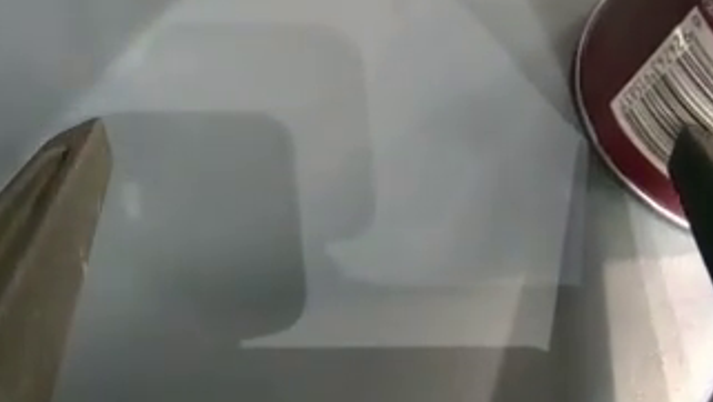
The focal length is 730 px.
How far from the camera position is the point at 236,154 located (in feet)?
0.488

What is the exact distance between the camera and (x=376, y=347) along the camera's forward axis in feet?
0.448

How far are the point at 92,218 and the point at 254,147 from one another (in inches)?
1.64

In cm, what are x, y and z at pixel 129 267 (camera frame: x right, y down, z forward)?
(-4.4, 1.3, 14.0)

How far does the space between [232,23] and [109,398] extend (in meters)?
0.082

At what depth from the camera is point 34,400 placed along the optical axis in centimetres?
9.4

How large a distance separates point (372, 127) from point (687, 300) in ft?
0.230

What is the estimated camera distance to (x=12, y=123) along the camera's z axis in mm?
149

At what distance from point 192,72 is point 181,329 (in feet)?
0.180

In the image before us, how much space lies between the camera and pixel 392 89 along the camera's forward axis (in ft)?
0.508

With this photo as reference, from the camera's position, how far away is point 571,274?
14.2cm

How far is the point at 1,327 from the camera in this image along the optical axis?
0.085 m

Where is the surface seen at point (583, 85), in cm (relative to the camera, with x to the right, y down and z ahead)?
(4.7, -2.4, 15.3)

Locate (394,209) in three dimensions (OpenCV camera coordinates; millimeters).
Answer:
(7, 2, 146)

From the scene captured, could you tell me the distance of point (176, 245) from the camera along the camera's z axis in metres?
0.142

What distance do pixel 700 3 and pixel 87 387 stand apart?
4.83 inches

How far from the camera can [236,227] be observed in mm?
143

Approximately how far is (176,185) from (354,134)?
3.8 centimetres
